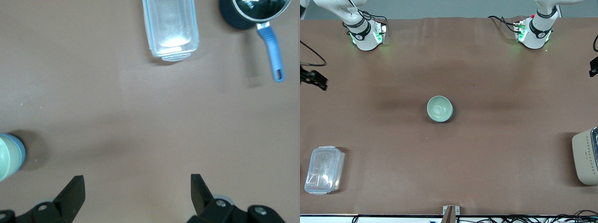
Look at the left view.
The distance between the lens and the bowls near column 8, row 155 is 19 in.
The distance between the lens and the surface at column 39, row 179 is 23 in.
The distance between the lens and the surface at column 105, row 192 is 24 in.
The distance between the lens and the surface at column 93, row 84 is 22 in.
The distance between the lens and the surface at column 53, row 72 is 22 in.
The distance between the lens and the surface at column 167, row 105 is 23 in.
